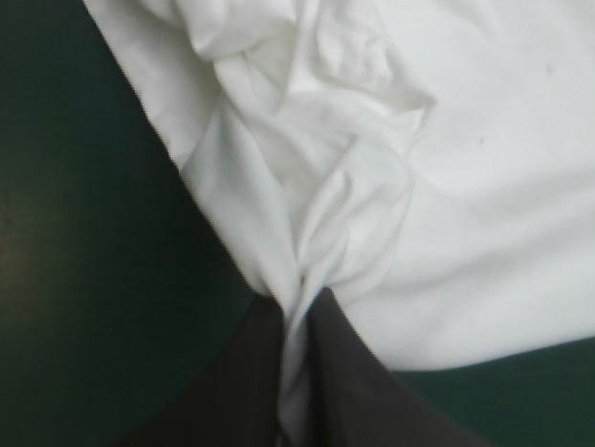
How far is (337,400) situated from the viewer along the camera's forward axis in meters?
0.07

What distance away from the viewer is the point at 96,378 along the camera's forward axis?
9.08 inches

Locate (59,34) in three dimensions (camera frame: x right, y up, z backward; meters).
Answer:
(-0.106, 0.085, -0.209)

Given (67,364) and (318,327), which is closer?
(318,327)

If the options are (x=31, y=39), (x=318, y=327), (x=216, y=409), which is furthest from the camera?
(x=31, y=39)

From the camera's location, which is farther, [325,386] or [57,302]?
[57,302]

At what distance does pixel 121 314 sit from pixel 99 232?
4.1cm

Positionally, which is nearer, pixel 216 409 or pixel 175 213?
pixel 216 409

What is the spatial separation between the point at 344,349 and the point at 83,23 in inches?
7.75

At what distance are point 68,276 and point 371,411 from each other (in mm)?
195

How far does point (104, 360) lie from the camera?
230 mm

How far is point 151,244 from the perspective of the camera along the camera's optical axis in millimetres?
227

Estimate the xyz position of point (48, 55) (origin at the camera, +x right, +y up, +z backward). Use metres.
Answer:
(-0.112, 0.076, -0.210)

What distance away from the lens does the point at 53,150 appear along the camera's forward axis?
0.21m

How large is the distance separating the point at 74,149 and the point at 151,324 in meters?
0.09

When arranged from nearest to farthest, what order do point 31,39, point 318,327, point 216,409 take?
point 216,409 < point 318,327 < point 31,39

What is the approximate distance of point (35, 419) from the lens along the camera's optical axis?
0.23m

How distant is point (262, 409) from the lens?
0.07 meters

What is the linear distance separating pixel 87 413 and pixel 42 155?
0.404 feet

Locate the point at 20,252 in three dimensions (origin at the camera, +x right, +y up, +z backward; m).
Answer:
(-0.126, -0.013, -0.219)

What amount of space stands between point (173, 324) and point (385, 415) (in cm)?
18.1

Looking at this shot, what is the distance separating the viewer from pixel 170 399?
236 mm

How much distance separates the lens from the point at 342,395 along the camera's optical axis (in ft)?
0.24
